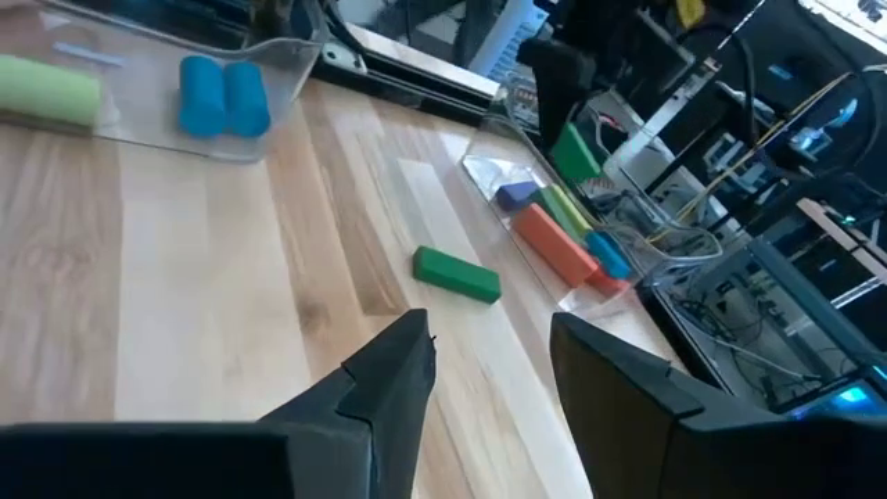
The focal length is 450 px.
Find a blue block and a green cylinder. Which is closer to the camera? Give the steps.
Blue block: at (513, 194), depth: about 48.3 cm
Green cylinder: at (47, 92), depth: about 24.4 cm
Depths: 24.4 < 48.3
Closer: green cylinder
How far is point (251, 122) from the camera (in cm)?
32.9
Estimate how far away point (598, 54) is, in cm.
36.7
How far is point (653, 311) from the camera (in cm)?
50.9
